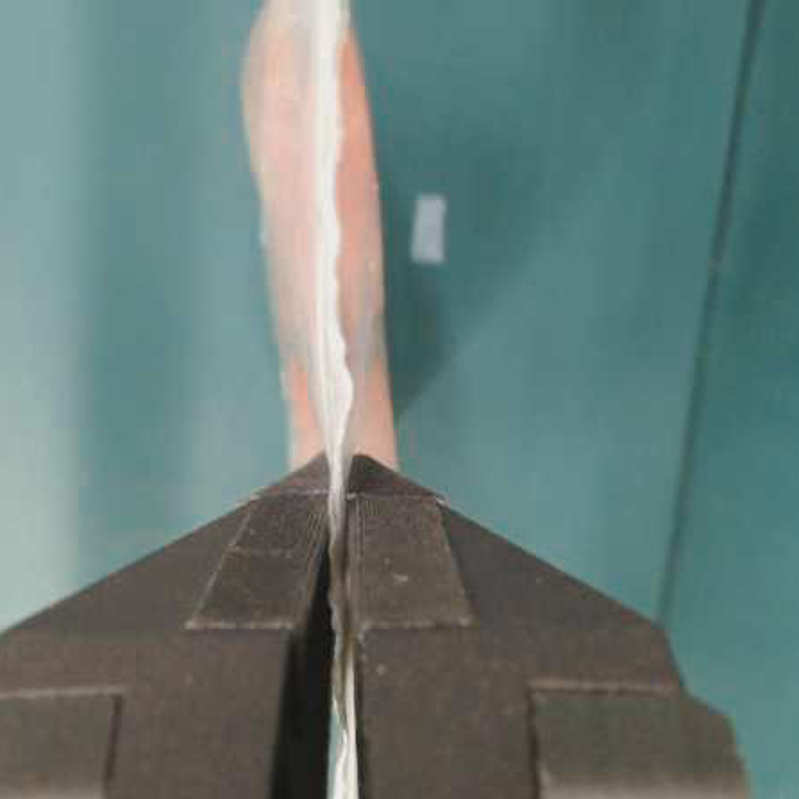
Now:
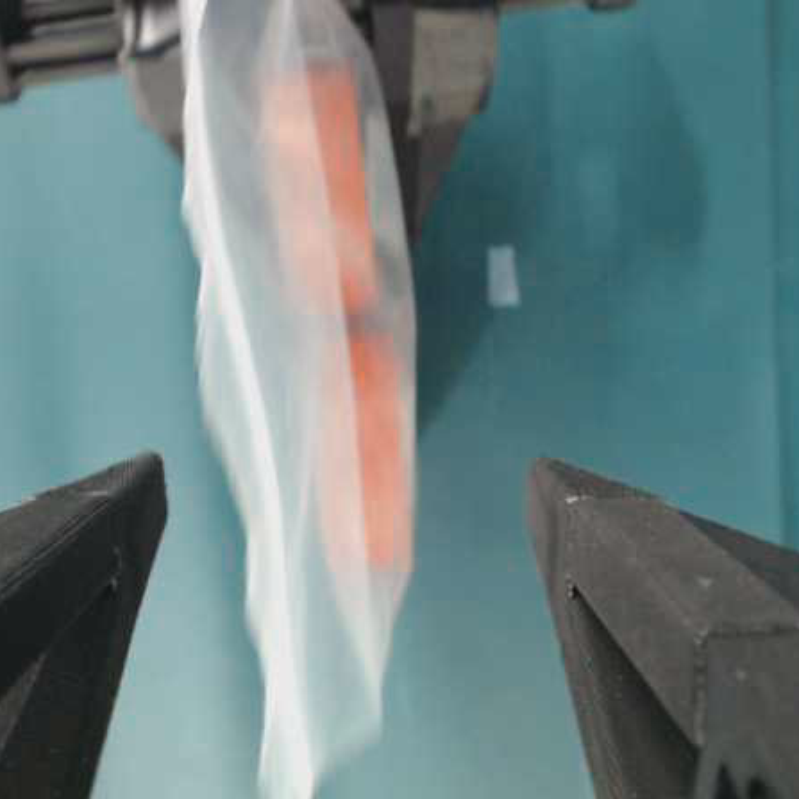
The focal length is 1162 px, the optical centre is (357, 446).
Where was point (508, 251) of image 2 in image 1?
[439, 203]
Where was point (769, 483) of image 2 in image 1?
[664, 483]
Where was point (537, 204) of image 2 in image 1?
[476, 156]
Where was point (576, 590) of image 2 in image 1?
on the gripper
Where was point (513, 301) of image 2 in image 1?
[435, 257]
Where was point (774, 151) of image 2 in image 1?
[733, 139]
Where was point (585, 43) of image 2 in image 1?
out of view
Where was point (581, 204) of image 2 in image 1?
[523, 164]
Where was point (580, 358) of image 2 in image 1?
[495, 328]
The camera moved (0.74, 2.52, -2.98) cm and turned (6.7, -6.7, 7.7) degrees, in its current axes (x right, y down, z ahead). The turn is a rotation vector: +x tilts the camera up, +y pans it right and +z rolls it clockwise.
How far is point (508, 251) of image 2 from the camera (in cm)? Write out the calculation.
Match in image 1: (439, 203)
Lens distortion: small
With the camera's turn undone = (439, 203) rotated by (-6.7, 6.7, -7.7) degrees = (550, 322)
Disparity in y = 322 - 251 = 71 px
Pixels from centre = 322 - 446 = -124 px
Depth = (focal length · move down - pixels from centre · move ahead) / disparity = (1162 · 2.52 - (-124) · (-2.98)) / 71 = (2928.24 - 369.52) / 71 = 2558.72 / 71 = 36.0 cm
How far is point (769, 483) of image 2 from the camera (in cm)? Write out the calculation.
Match in image 1: (664, 483)
Lens distortion: small
With the camera's turn undone = (664, 483) rotated by (-6.7, 6.7, -7.7) degrees = (830, 571)
Disparity in y = 571 - 483 = 88 px
Pixels from centre = 571 - 446 = 125 px
Depth = (focal length · move down - pixels from centre · move ahead) / disparity = (1162 · 2.52 - 125 · (-2.98)) / 88 = (2928.24 - (-372.5)) / 88 = 3300.74 / 88 = 37.5 cm
